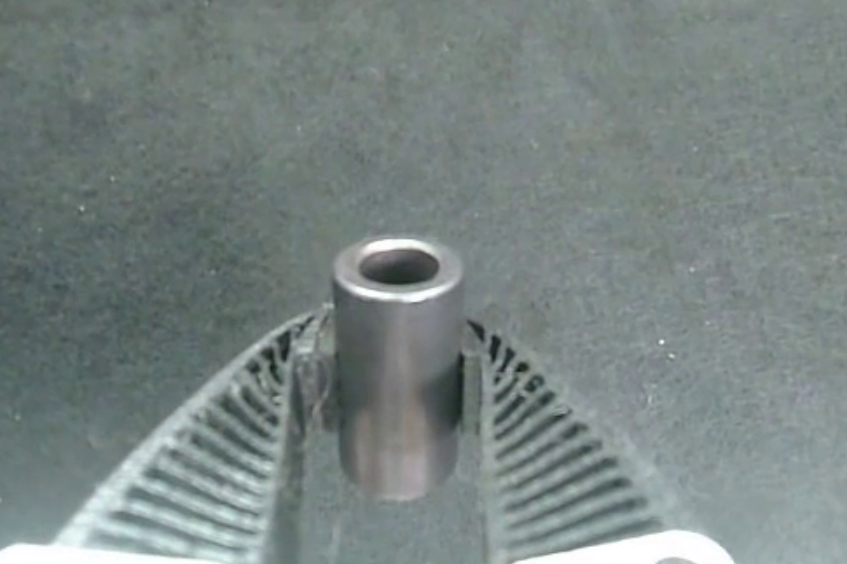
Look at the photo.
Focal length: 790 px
true width of the upright sleeve at <393, 404>:
1.9cm
est. length of the upright sleeve at <393, 404>:
4.2cm
